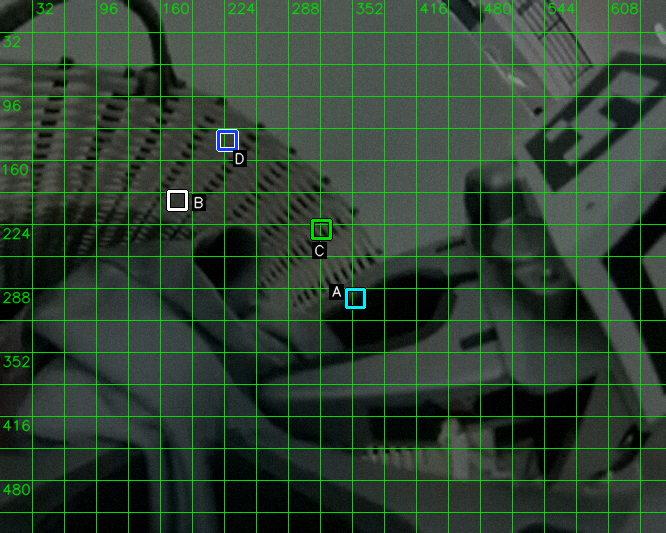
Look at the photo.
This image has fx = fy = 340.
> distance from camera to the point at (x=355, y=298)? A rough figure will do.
approx. 18 cm
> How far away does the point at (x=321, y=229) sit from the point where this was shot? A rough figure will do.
approx. 34 cm
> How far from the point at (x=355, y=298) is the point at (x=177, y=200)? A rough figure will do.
approx. 21 cm
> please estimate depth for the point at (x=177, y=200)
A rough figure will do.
approx. 30 cm
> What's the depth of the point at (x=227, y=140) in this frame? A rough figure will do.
approx. 27 cm
